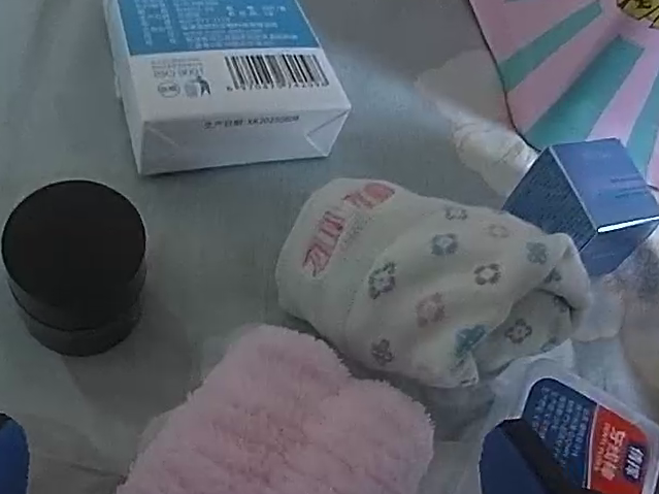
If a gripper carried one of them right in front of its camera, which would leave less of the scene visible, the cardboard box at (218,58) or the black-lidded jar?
The cardboard box
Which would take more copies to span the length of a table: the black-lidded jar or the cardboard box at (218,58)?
The black-lidded jar
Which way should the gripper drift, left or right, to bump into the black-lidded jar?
Left
